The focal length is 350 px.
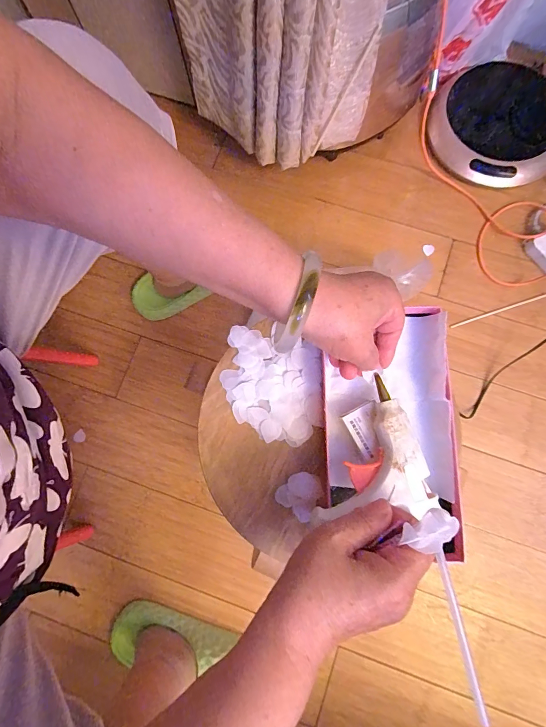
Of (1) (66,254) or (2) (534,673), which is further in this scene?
(2) (534,673)

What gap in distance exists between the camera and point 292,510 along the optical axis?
33.7cm

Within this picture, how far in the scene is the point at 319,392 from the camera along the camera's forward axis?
35.1 centimetres

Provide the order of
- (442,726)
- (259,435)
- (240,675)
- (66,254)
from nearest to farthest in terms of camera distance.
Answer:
(240,675) < (66,254) < (259,435) < (442,726)

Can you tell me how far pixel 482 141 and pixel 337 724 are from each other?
1101mm

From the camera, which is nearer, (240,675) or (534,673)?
(240,675)

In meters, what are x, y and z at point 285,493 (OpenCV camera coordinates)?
(0.012, 0.123, 0.335)

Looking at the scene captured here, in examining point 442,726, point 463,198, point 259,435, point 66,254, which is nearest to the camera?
point 66,254

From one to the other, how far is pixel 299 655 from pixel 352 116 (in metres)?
0.70

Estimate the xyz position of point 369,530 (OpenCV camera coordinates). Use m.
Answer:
(0.068, 0.119, 0.253)

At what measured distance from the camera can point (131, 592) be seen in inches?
23.78

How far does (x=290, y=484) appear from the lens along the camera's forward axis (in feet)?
1.10

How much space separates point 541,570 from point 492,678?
190mm

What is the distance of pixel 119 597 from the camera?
23.69 inches

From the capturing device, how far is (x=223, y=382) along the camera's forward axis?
0.36 meters

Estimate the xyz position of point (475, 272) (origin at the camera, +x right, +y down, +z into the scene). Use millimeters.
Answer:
(388, -175, 689)

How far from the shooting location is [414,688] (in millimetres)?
583

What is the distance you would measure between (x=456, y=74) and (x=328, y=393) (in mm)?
776

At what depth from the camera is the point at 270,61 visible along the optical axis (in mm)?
456

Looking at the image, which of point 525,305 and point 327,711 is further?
point 525,305

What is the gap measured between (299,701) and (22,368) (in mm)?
312

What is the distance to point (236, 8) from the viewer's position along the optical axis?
0.42 meters

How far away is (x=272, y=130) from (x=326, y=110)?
93 millimetres
